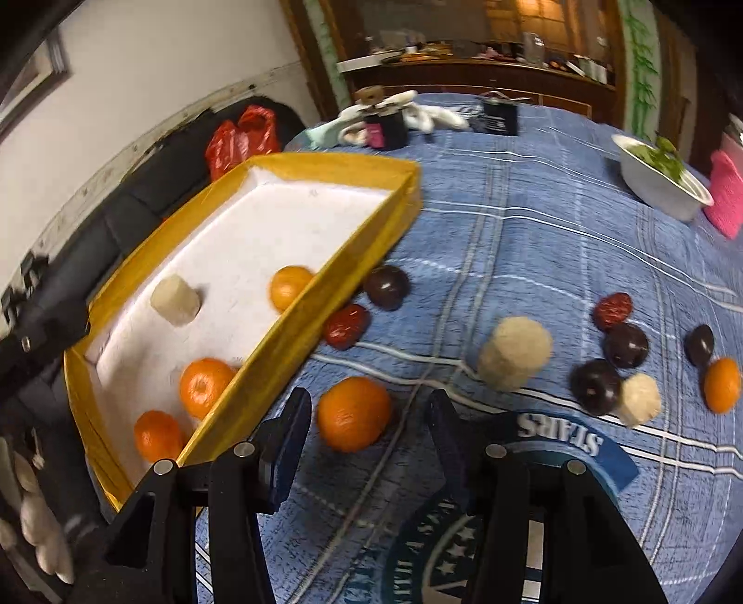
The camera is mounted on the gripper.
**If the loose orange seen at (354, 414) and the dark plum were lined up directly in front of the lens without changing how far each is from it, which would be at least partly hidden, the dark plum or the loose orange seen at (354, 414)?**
The dark plum.

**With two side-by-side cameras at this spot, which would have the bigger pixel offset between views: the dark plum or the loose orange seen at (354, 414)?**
The loose orange.

